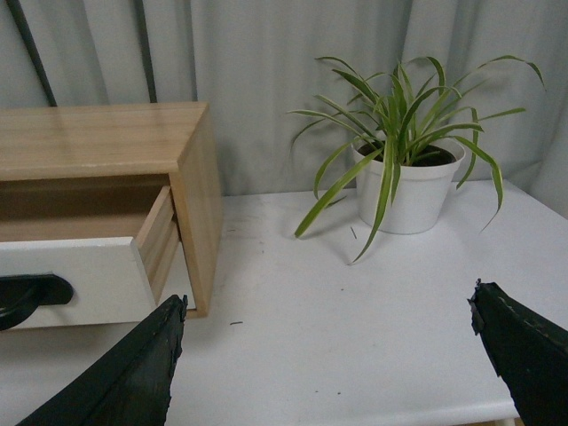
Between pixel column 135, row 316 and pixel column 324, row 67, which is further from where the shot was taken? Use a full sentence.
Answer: As for pixel column 324, row 67 and pixel column 135, row 316, the farther away is pixel column 324, row 67.
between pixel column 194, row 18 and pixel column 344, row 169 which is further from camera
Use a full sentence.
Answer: Of the two, pixel column 194, row 18 and pixel column 344, row 169, the farther is pixel column 344, row 169.
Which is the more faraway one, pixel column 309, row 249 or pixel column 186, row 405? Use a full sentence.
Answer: When pixel column 309, row 249 and pixel column 186, row 405 are compared by camera distance, the farther is pixel column 309, row 249.
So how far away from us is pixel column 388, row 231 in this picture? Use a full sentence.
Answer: The photo places pixel column 388, row 231 at a depth of 23.9 in.
